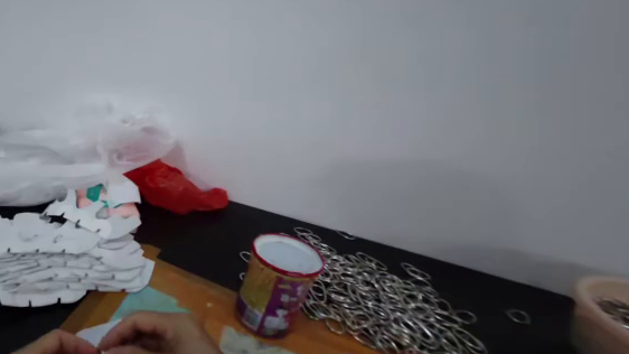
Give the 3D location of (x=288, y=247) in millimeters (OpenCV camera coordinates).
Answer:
(-32, 109, 494)

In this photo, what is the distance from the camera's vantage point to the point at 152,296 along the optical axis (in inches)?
18.91

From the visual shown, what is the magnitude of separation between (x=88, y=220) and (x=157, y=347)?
235mm

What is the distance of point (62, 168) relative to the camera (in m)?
0.519

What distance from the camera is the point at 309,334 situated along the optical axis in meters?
0.539

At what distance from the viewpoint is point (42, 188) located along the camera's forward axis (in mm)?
492

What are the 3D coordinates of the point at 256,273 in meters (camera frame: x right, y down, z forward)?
(-0.062, 0.140, 0.454)

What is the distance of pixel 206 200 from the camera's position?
0.653 meters

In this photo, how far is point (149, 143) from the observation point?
0.597m

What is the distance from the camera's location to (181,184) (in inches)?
24.78

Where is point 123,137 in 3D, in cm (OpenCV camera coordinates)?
(-29.5, -7.1, 56.3)

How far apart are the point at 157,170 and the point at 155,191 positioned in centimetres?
4.8

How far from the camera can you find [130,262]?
0.487 metres

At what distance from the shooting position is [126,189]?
0.563 meters
